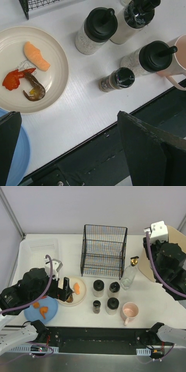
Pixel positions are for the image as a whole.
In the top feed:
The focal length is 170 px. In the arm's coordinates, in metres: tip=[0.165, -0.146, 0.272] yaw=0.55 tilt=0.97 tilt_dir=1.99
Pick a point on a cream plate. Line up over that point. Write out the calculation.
Cream plate: at (0, 51)
Spot straight below the gripper: (50, 110)
Gap right in the image ≈ -0.116 m
Gap up in the image ≈ 0.136 m
Image right, in the arm's axes = (cos(yaw), sin(yaw)) = (cos(0.55), sin(0.55)) = (0.853, 0.523)
Image up, in the arm's axes = (-sin(yaw), cos(yaw)) = (-0.523, 0.853)
Move = gap right · image right + gap up · image up = -0.116 · (0.853, 0.523) + 0.136 · (-0.523, 0.853) = (-0.170, 0.055) m
Goal = tip + move = (0.165, -0.146) + (-0.170, 0.055) = (-0.005, -0.091) m
Length of the move = √((-0.170)² + 0.055²) = 0.179 m
Lined up before moving (within 0.02 m)? 0.179 ≥ 0.02, so no
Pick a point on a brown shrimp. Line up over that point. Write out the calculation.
Brown shrimp: at (34, 89)
Spot straight below the gripper: (50, 110)
Gap right in the image ≈ -0.037 m
Gap up in the image ≈ 0.049 m
Image right, in the arm's axes = (cos(yaw), sin(yaw)) = (cos(0.55), sin(0.55)) = (0.853, 0.523)
Image up, in the arm's axes = (-sin(yaw), cos(yaw)) = (-0.523, 0.853)
Move = gap right · image right + gap up · image up = -0.037 · (0.853, 0.523) + 0.049 · (-0.523, 0.853) = (-0.057, 0.022) m
Goal = tip + move = (0.165, -0.146) + (-0.057, 0.022) = (0.108, -0.124) m
Length of the move = √((-0.057)² + 0.022²) = 0.061 m
Lined up before moving (within 0.02 m)? 0.061 ≥ 0.02, so no
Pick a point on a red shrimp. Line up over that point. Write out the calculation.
Red shrimp: at (13, 78)
Spot straight below the gripper: (50, 110)
Gap right in the image ≈ -0.083 m
Gap up in the image ≈ 0.071 m
Image right, in the arm's axes = (cos(yaw), sin(yaw)) = (cos(0.55), sin(0.55)) = (0.853, 0.523)
Image up, in the arm's axes = (-sin(yaw), cos(yaw)) = (-0.523, 0.853)
Move = gap right · image right + gap up · image up = -0.083 · (0.853, 0.523) + 0.071 · (-0.523, 0.853) = (-0.108, 0.017) m
Goal = tip + move = (0.165, -0.146) + (-0.108, 0.017) = (0.057, -0.129) m
Length of the move = √((-0.108)² + 0.017²) = 0.109 m
Lined up before moving (within 0.02 m)? 0.109 ≥ 0.02, so no
